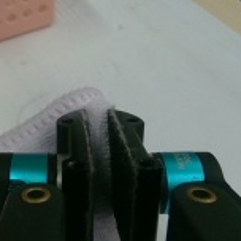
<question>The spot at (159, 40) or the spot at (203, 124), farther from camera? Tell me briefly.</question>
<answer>It's the spot at (159, 40).</answer>
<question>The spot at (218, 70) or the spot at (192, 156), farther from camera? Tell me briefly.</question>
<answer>It's the spot at (218, 70).</answer>
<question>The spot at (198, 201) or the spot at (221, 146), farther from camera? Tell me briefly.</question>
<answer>It's the spot at (221, 146).</answer>
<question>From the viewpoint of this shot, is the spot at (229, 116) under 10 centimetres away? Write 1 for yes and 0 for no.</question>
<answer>0</answer>
